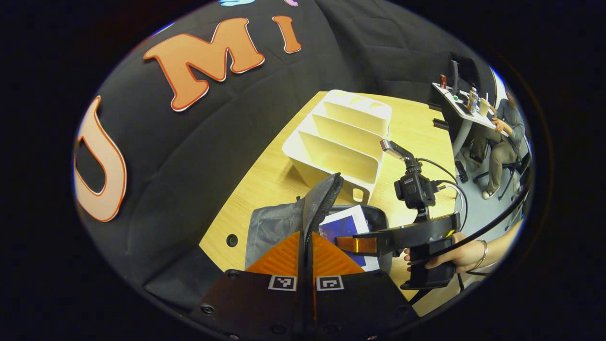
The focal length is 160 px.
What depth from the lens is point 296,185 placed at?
1.711ft

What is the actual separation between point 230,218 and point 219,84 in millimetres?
520

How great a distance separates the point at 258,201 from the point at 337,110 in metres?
0.46

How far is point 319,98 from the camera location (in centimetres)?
81.2

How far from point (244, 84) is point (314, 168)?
39.9 centimetres

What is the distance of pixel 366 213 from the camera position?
1.181 feet

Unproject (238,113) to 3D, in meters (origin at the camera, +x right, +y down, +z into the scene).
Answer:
(-0.216, -0.219, 0.452)

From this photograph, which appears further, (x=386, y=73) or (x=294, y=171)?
(x=386, y=73)

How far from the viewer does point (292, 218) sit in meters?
0.42

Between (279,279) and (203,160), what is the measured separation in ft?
1.49

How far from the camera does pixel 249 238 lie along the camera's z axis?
1.330 feet

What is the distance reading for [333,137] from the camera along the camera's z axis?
1.562 ft

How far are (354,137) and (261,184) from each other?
37.8 centimetres

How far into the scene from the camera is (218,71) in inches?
11.95

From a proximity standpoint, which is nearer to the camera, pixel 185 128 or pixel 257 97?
pixel 185 128

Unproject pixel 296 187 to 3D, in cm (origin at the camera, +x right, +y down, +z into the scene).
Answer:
(-2.1, 6.7, 51.5)

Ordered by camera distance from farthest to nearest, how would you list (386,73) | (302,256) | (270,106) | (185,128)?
(386,73) → (270,106) → (185,128) → (302,256)

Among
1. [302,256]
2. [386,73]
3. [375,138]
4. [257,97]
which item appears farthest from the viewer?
[386,73]

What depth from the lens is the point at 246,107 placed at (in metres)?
0.47

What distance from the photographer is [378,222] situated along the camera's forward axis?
34.0cm

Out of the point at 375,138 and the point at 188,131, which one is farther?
the point at 375,138

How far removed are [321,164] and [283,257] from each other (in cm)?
43.0

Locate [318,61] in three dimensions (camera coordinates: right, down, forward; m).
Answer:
(0.089, -0.713, 0.665)
